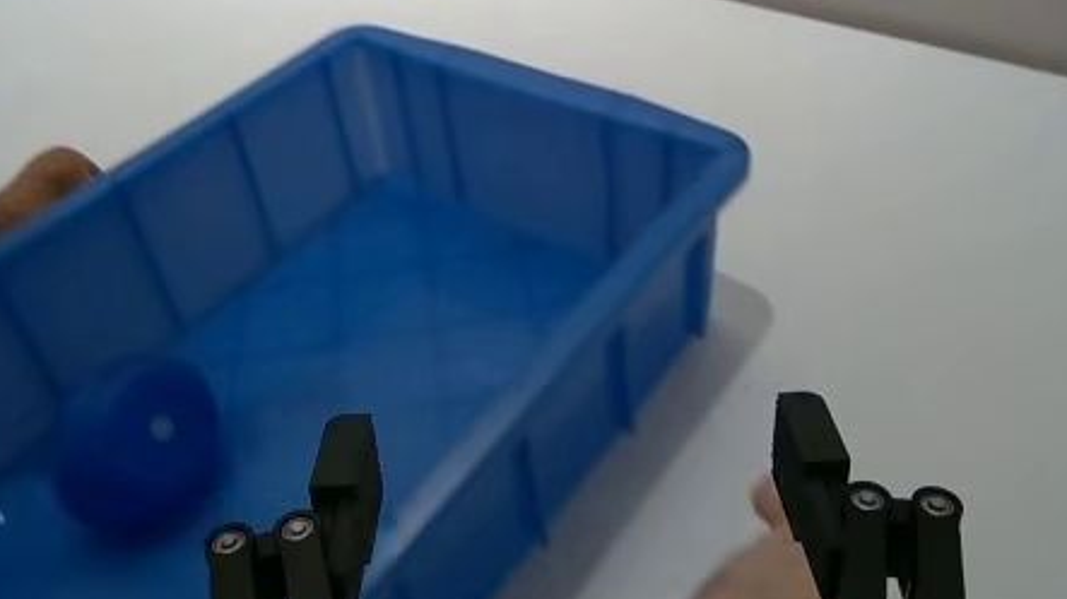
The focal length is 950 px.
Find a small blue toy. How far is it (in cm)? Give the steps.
Position in the image: (136, 463)
Endpoints: (138, 362), (138, 532)
Span in pixels = 532 - 362 = 170 px
Actual span: about 5.1 cm
Distance = focal length * actual span / span in pixels = 950 * 5.1 / 170 = 28.5 cm
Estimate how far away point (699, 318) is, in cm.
32.1
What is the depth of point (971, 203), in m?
0.378
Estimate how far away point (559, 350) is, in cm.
23.8
